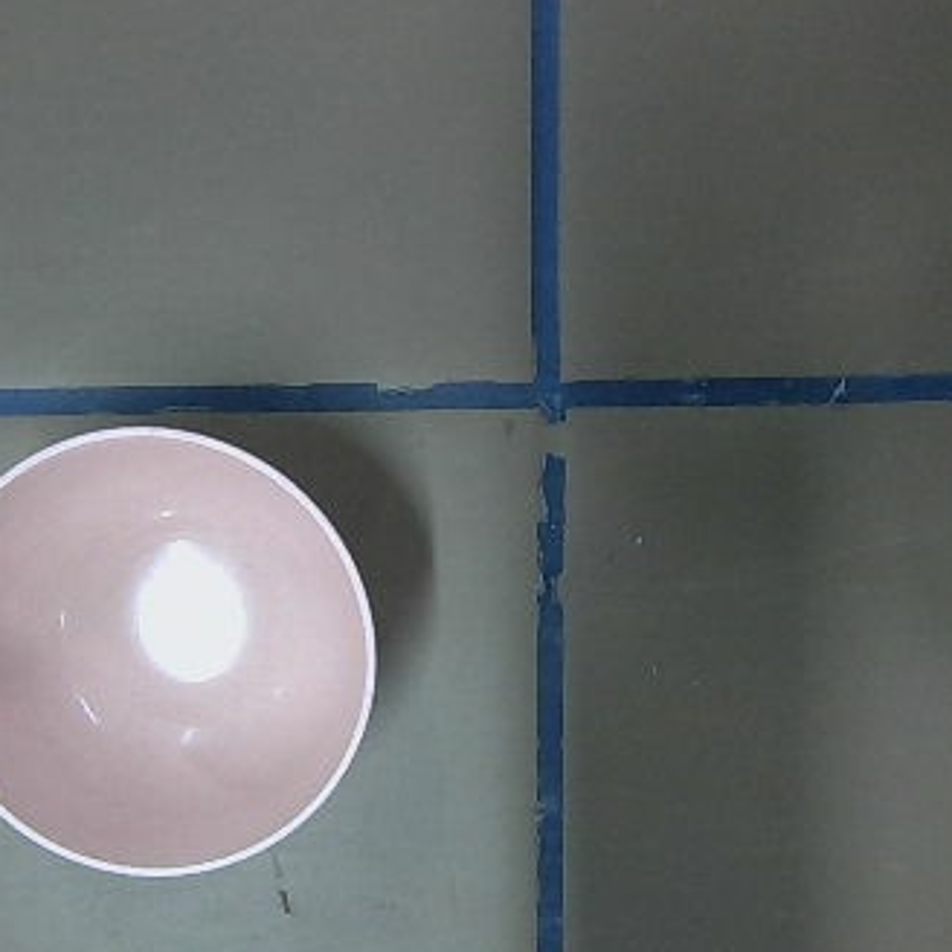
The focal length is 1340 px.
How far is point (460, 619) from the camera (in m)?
0.502
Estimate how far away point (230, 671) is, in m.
0.500
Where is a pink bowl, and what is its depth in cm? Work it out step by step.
Location: (149, 625)
Edges: (149, 428), (149, 875)
Span in pixels = 875 - 428 = 447 px
Physical span ≈ 15.4 cm
Distance from the camera = focal length * physical span / span in pixels = 1340 * 15.4 / 447 = 46.2 cm
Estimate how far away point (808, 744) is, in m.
0.503
